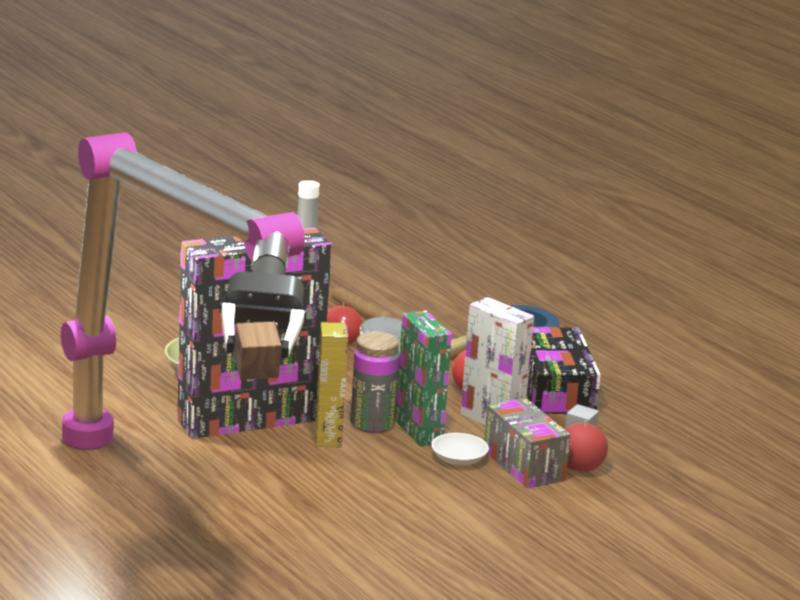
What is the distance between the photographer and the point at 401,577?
2744mm

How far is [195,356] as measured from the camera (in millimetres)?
3008

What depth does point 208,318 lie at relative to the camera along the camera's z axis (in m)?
2.992

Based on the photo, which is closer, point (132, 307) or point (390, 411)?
point (390, 411)

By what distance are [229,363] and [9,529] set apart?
41.7 cm

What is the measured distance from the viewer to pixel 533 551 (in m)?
2.826

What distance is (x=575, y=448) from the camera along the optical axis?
300.6 cm

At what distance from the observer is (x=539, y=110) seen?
4536 millimetres

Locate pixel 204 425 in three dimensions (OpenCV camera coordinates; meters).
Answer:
(-0.280, 0.180, 3.058)

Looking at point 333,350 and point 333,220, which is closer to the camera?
point 333,350

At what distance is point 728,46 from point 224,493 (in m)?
2.533

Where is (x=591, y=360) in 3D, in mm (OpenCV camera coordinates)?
(289, 91, 3230)

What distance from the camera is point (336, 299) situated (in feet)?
11.569

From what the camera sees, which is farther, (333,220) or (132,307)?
(333,220)

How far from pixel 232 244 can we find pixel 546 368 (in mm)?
526

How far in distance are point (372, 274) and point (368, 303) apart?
0.606 feet

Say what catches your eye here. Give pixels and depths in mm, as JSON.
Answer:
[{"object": "jar", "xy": [375, 382], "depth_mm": 3073}, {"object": "box", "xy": [495, 357], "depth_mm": 3106}]

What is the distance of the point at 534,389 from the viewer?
3197 millimetres
